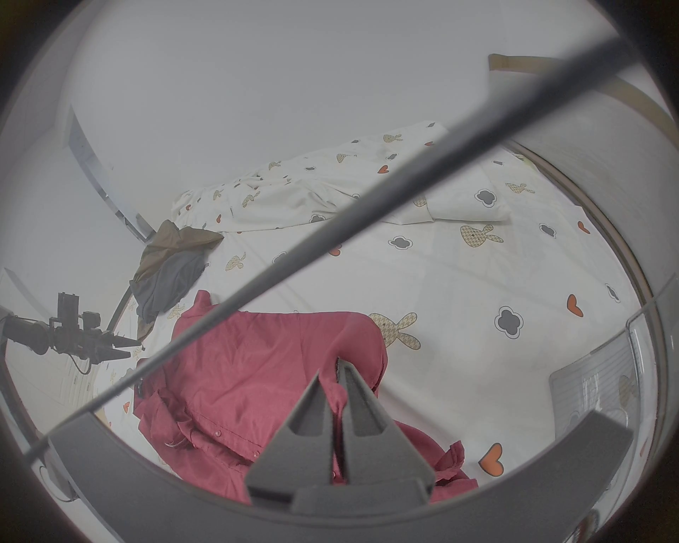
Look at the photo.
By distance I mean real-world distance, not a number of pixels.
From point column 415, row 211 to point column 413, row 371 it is 290 mm.
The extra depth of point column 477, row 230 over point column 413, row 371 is 100 mm.
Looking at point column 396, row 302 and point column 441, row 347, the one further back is point column 396, row 302.
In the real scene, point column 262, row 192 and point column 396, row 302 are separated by 552 mm, point to point.
